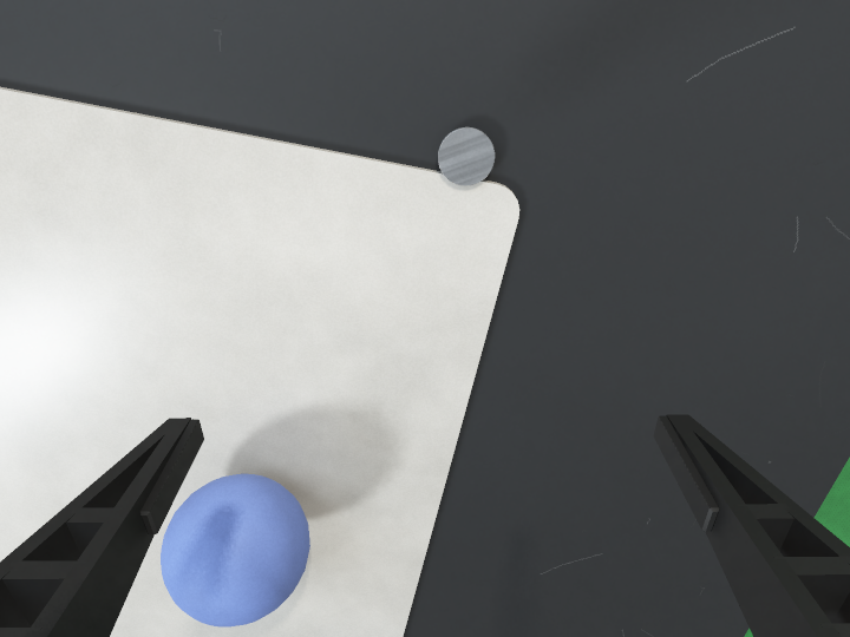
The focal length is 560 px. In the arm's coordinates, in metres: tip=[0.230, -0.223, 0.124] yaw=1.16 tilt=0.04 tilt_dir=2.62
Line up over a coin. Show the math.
Coin: pixel (466, 156)
Going straight down, the gripper lands at: (426, 269)
Gap right in the picture ≈ 0.013 m
Gap up in the picture ≈ 0.040 m
Picture right, in the arm's axes = (cos(yaw), sin(yaw)) = (cos(1.16), sin(1.16)) = (0.399, 0.917)
Picture up, in the arm's axes = (-sin(yaw), cos(yaw)) = (-0.917, 0.399)
Move = gap right * picture right + gap up * picture up = 0.013 * (0.399, 0.917) + 0.040 * (-0.917, 0.399) = (-0.031, 0.028) m
New position = tip + move = (0.230, -0.223) + (-0.031, 0.028) = (0.199, -0.195) m
Distance to move = sqrt((-0.031)^2 + 0.028^2) = 0.042 m
Lined up before moving (within 0.02 m)? 0.042 >= 0.02, so no
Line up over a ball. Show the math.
Ball: pixel (235, 550)
Going straight down, the gripper lands at: (426, 269)
Gap right in the picture ≈ -0.069 m
Gap up in the picture ≈ -0.088 m
Picture right, in the arm's axes = (cos(yaw), sin(yaw)) = (cos(1.16), sin(1.16)) = (0.399, 0.917)
Picture up, in the arm's axes = (-sin(yaw), cos(yaw)) = (-0.917, 0.399)
Move = gap right * picture right + gap up * picture up = -0.069 * (0.399, 0.917) + (-0.088) * (-0.917, 0.399) = (0.053, -0.098) m
New position = tip + move = (0.230, -0.223) + (0.053, -0.098) = (0.283, -0.321) m
Distance to move = sqrt(0.053^2 + (-0.098)^2) = 0.111 m
Lined up before moving (within 0.02 m)? 0.111 >= 0.02, so no
